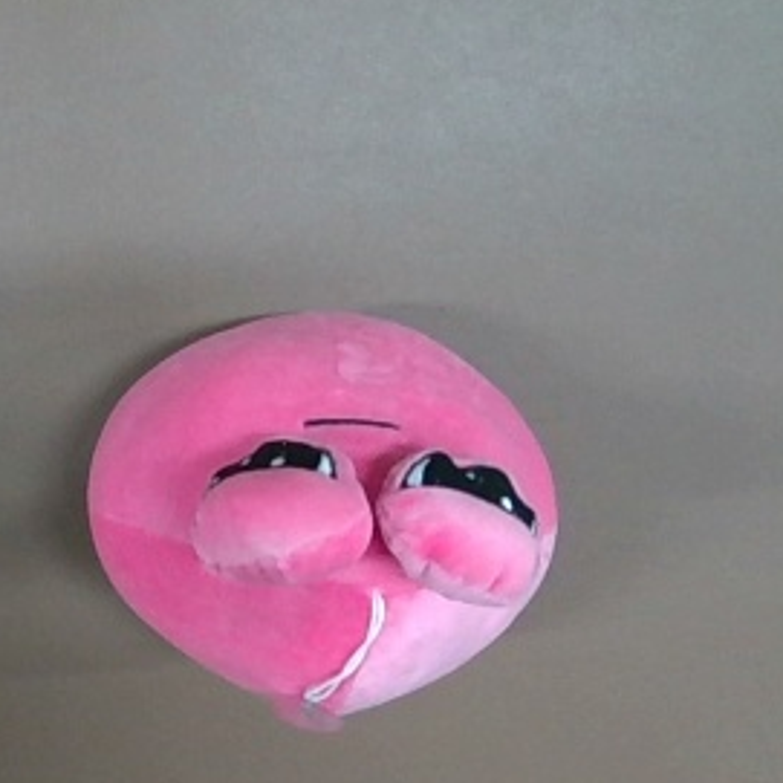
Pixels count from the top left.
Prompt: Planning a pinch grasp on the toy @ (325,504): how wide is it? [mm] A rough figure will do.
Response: About 161mm.

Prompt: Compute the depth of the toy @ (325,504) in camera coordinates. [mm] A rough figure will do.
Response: About 329mm.

